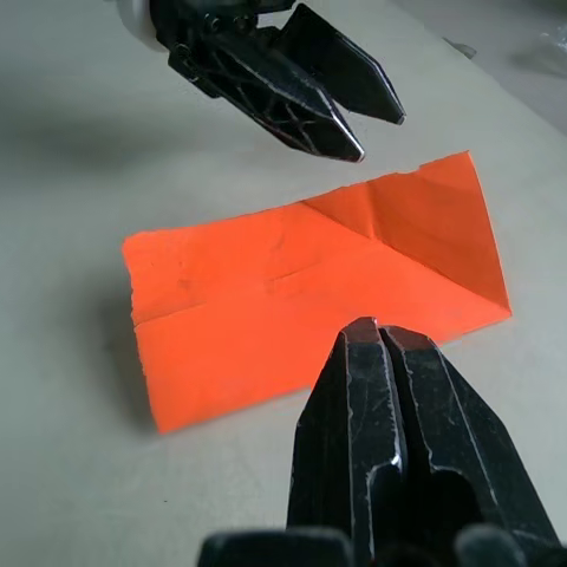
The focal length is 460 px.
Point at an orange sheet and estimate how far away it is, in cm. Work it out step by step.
Position in the image: (245, 300)
Opposite edges: (137, 336), (495, 247)
Apparent size = sqrt((495 - 137)^2 + (336 - 247)^2) = 369 px
True size: about 14.8 cm
Depth = focal length * true size / apparent size = 460 * 14.8 / 369 = 18.4 cm
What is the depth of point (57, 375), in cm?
17.0
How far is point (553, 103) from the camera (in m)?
0.320
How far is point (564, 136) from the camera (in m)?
0.291
